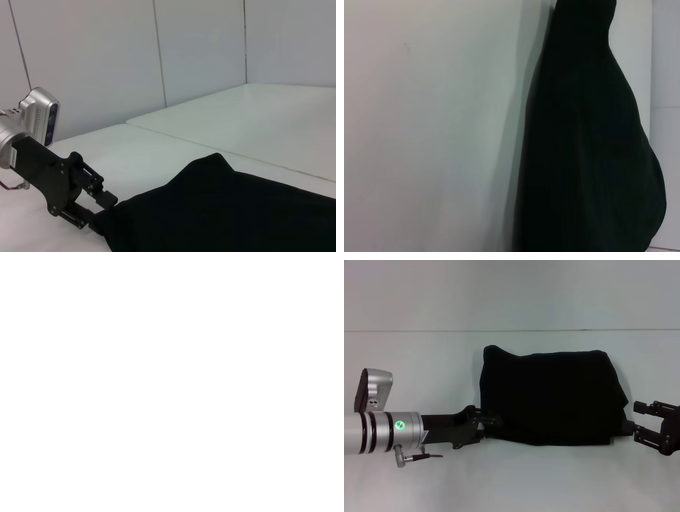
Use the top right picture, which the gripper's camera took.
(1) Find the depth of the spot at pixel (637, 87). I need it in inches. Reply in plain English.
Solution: From the lens, the spot at pixel (637, 87) is about 27.1 in away.
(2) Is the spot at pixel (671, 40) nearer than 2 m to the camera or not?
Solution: yes
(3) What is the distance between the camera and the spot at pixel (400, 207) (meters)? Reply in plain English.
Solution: The spot at pixel (400, 207) appears at a camera distance of 0.119 m.
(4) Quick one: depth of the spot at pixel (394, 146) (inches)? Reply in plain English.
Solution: The camera is separated from the spot at pixel (394, 146) by 4.6 in.
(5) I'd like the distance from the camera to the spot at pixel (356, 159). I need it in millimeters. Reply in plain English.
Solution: From where the picture was taken, the spot at pixel (356, 159) is about 104 mm away.
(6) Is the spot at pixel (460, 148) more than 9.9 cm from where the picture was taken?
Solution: yes
